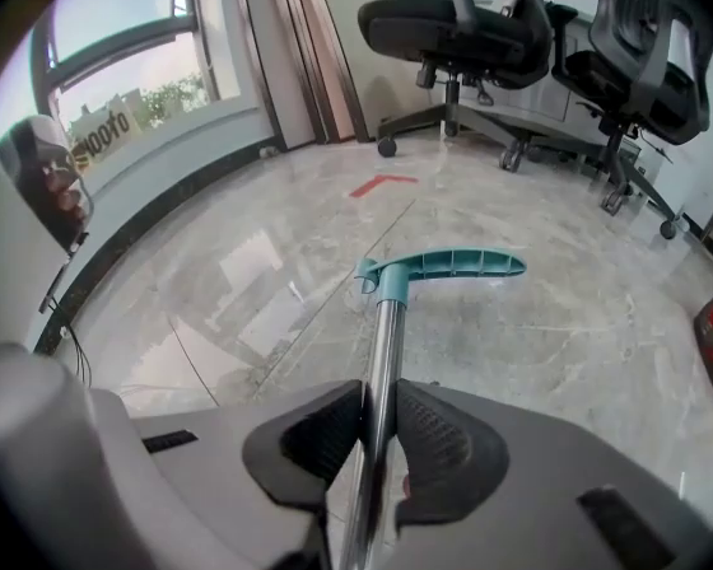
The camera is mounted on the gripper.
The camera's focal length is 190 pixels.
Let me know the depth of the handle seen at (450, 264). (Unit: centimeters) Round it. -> 12cm
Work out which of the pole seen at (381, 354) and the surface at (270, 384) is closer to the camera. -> the pole seen at (381, 354)
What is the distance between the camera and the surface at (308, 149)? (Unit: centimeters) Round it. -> 87cm
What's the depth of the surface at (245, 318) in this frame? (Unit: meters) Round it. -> 0.22m
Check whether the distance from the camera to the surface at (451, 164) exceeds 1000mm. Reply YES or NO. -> NO
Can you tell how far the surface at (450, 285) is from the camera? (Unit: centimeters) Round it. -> 20cm
